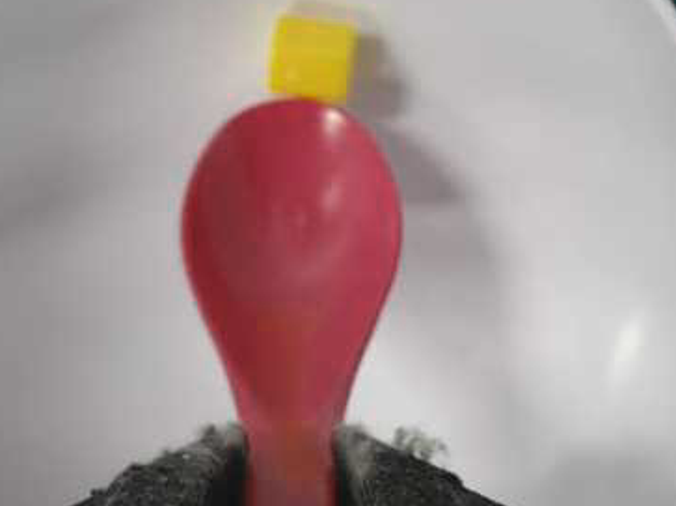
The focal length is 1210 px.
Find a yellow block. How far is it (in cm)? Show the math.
Position in the image: (313, 56)
Opposite edges: (270, 50), (354, 64)
Size in the image = sqrt((354 - 270)^2 + (64 - 50)^2) = 85 px
True size: about 1.5 cm
Distance = focal length * true size / size in the image = 1210 * 1.5 / 85 = 21.4 cm
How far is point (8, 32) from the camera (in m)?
0.210
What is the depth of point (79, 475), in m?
0.231
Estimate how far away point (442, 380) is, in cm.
23.9
